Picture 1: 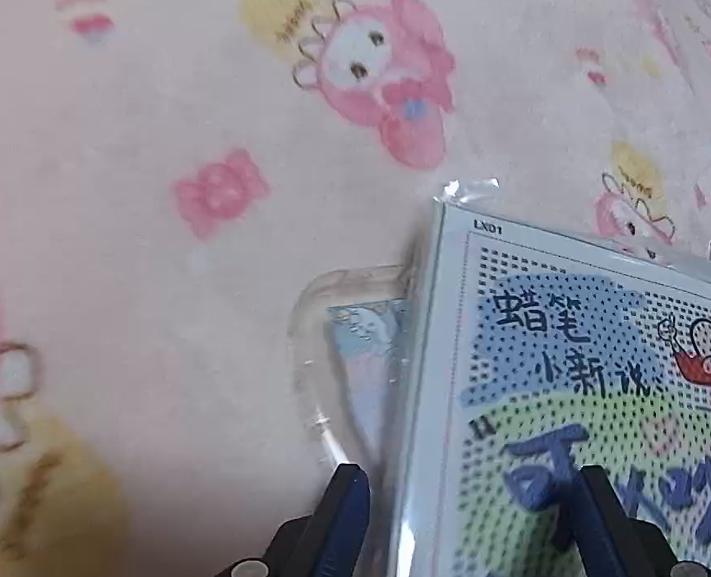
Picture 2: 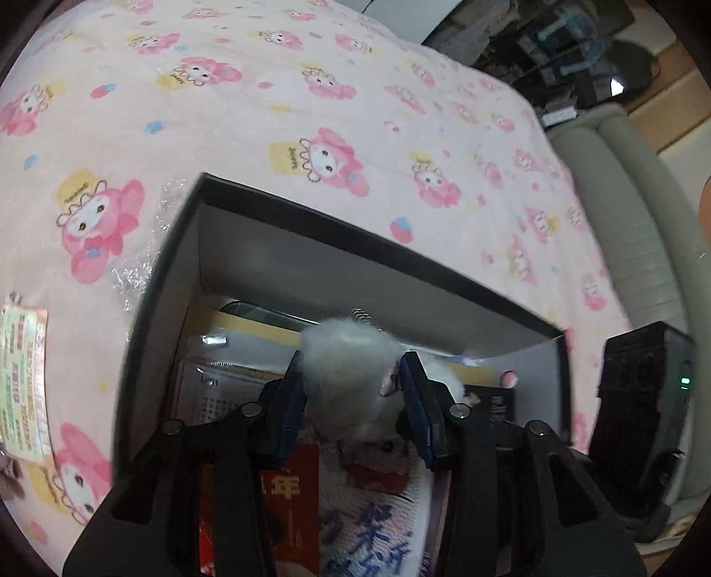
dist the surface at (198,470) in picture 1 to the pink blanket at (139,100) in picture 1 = 11 centimetres
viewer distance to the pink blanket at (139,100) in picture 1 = 14 centimetres
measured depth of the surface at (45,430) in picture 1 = 9 centimetres
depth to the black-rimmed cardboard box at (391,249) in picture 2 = 12 centimetres
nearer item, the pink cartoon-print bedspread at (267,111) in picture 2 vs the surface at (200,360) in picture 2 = The surface at (200,360) in picture 2
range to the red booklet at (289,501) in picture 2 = 11 centimetres
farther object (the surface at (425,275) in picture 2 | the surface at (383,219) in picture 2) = The surface at (383,219) in picture 2
